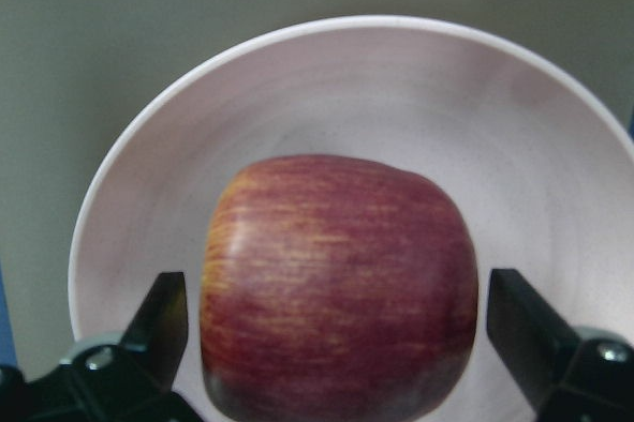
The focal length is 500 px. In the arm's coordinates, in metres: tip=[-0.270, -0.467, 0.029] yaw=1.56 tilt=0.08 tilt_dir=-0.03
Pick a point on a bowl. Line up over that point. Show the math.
Bowl: at (442, 101)
Going straight down, the gripper lands at: (335, 285)
Offset right in the picture ≈ 0.034 m
Offset up in the picture ≈ 0.055 m
Picture right, in the arm's axes = (cos(yaw), sin(yaw)) = (cos(1.56), sin(1.56)) = (0.011, 1.000)
Picture up, in the arm's axes = (-sin(yaw), cos(yaw)) = (-1.000, 0.011)
Move = offset right * picture right + offset up * picture up = 0.034 * (0.011, 1.000) + 0.055 * (-1.000, 0.011) = (-0.055, 0.035) m
Goal = tip + move = (-0.270, -0.467) + (-0.055, 0.035) = (-0.325, -0.432) m
Length of the move = sqrt((-0.055)^2 + 0.035^2) = 0.065 m
Lined up already (within 0.02 m)? 0.065 >= 0.02, so no
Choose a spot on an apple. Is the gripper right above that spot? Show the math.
Apple: at (339, 289)
Going straight down, the gripper lands at: (335, 285)
Offset right in the picture ≈ -0.001 m
Offset up in the picture ≈ 0.025 m
Picture right, in the arm's axes = (cos(yaw), sin(yaw)) = (cos(1.56), sin(1.56)) = (0.011, 1.000)
Picture up, in the arm's axes = (-sin(yaw), cos(yaw)) = (-1.000, 0.011)
Move = offset right * picture right + offset up * picture up = -0.001 * (0.011, 1.000) + 0.025 * (-1.000, 0.011) = (-0.025, -0.001) m
Goal = tip + move = (-0.270, -0.467) + (-0.025, -0.001) = (-0.295, -0.468) m
Length of the move = sqrt((-0.025)^2 + (-0.001)^2) = 0.025 m
Lined up (within 0.02 m)? 0.025 >= 0.02, so no
